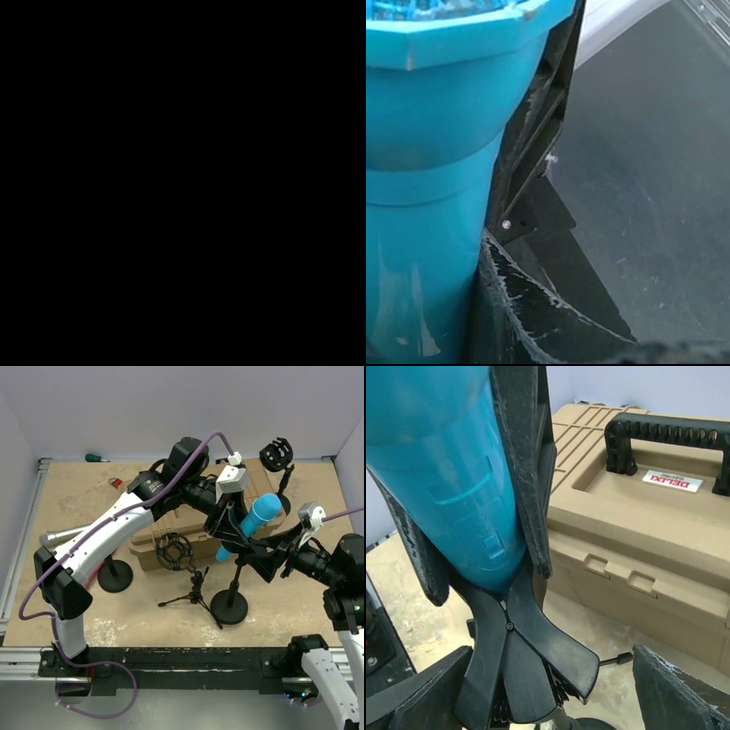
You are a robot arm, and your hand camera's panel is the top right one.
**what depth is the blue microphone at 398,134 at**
Around 6.9cm

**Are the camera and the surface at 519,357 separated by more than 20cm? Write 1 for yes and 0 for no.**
0

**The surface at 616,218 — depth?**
Around 61.1cm

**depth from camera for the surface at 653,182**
Around 65.5cm

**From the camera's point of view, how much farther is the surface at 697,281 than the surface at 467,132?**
Around 53.4cm

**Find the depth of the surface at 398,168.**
Around 7.5cm

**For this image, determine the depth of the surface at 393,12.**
Around 5.8cm

